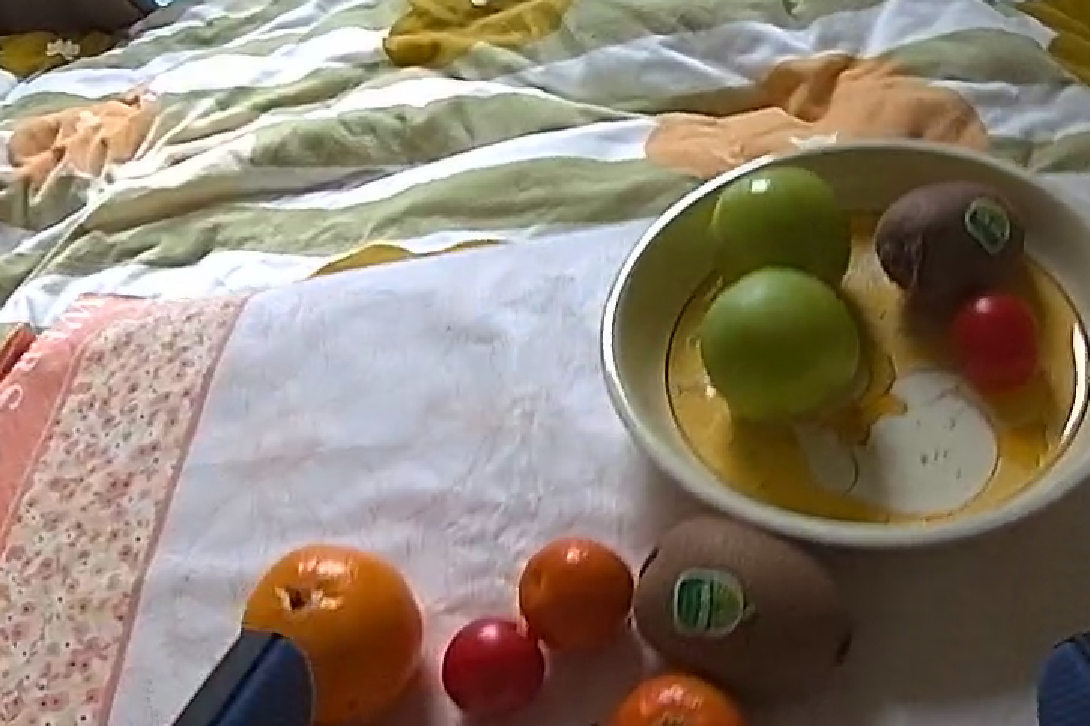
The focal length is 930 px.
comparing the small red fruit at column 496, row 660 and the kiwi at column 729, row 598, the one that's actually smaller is the small red fruit.
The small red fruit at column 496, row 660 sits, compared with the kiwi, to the left in the photo.
